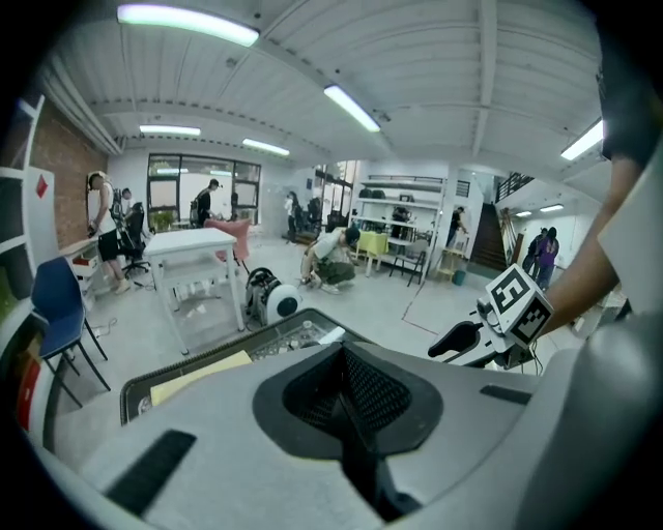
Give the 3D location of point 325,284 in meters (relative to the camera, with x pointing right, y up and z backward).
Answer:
(-0.160, -0.265, -2.140)

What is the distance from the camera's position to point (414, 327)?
1503 mm

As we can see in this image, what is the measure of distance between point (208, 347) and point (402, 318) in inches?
74.10

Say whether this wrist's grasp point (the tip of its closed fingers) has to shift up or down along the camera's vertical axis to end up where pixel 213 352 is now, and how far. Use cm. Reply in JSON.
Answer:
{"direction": "down", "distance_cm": 17.3}

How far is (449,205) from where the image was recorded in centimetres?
270.4

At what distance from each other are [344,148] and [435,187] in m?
2.59

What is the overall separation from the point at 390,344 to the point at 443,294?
1.64 m

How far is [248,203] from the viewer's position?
4522 millimetres

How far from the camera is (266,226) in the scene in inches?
199.11

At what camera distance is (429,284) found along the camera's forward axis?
2.64 meters

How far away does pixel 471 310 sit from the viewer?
1849 millimetres

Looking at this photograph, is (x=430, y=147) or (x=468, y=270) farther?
(x=468, y=270)

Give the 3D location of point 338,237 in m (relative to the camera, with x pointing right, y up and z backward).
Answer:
(0.010, 0.324, -1.814)

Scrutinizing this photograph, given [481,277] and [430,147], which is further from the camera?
[481,277]

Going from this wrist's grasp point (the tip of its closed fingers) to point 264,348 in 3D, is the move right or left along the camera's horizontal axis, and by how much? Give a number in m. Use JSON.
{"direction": "left", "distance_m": 0.205}

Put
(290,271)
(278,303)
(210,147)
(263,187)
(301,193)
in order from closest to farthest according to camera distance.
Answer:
(278,303), (290,271), (210,147), (263,187), (301,193)

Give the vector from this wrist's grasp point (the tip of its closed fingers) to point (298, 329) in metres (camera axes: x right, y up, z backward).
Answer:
(-0.130, -0.151, -0.355)

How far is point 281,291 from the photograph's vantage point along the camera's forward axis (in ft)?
3.79

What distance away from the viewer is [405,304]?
6.335 feet

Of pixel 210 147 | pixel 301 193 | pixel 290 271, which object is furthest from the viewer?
pixel 301 193

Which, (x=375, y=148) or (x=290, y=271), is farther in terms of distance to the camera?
(x=375, y=148)

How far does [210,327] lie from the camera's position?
1.12 metres

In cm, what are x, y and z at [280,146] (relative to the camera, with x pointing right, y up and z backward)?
(-151.4, 315.1, -342.0)

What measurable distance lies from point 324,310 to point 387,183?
9.420 feet

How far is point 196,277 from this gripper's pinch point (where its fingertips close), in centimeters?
118.3

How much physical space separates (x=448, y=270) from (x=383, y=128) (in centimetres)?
311.1

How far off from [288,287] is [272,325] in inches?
30.60
